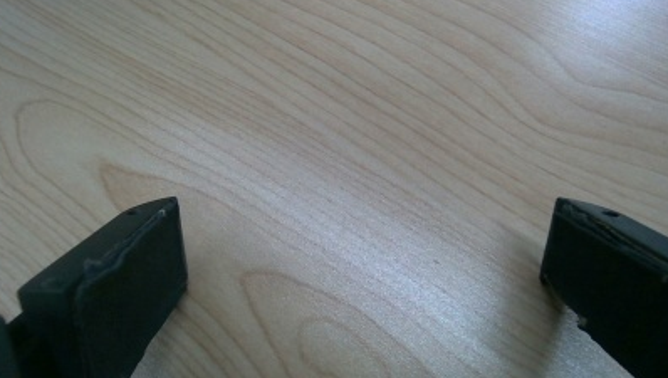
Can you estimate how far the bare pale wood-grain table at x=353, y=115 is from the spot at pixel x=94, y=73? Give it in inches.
About 3.6 inches.
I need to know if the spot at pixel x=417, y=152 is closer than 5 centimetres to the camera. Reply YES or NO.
NO
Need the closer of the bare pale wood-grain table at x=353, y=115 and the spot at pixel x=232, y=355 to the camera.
Closer: the spot at pixel x=232, y=355
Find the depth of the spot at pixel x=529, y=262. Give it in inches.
Roughly 3.9 inches from the viewpoint.
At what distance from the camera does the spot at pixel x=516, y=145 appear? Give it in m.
0.116 metres.
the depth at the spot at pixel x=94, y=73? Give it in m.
About 0.127 metres from the camera.
